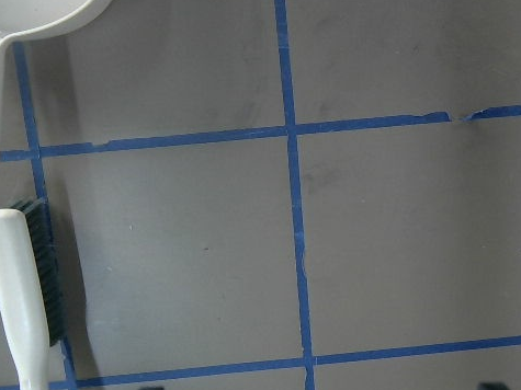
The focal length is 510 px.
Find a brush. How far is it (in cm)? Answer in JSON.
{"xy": [17, 233], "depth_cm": 43.4}
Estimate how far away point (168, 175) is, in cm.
49.0
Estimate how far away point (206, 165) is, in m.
0.490
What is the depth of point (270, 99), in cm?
48.2
